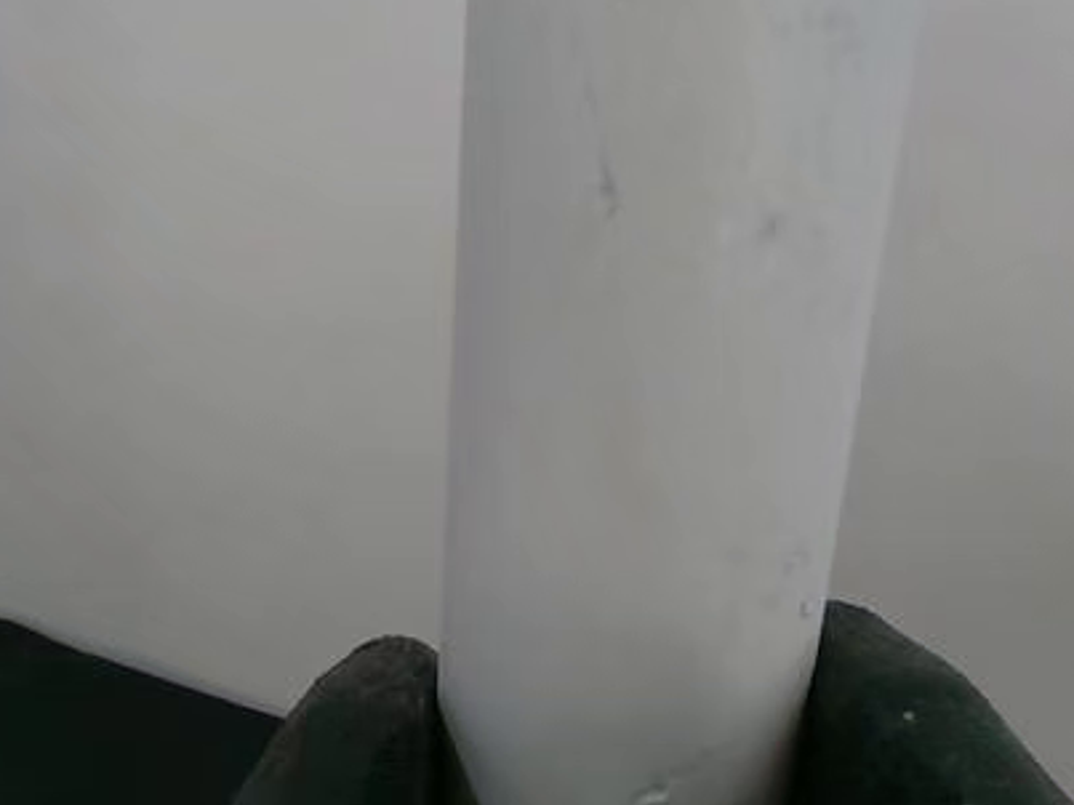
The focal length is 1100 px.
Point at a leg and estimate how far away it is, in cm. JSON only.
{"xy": [656, 369], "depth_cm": 6.8}
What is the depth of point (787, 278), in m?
0.068
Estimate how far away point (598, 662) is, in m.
0.073
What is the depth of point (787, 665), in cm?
7.8
